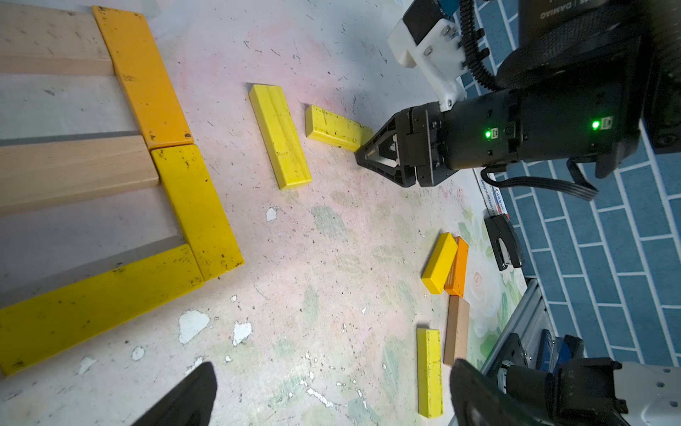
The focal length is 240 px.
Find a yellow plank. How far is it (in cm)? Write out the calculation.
Location: (55, 309)
Endpoints: (82, 280), (105, 330)
Apparent span = √((105 − 82)² + (330 − 280)²) = 55 px
Physical span ≈ 2.9 cm
Depth = focal length × physical span ÷ apparent span = 240 × 2.9 ÷ 55 = 12.7 cm
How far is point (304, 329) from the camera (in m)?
0.215
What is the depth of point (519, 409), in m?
0.067
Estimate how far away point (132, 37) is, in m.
0.164
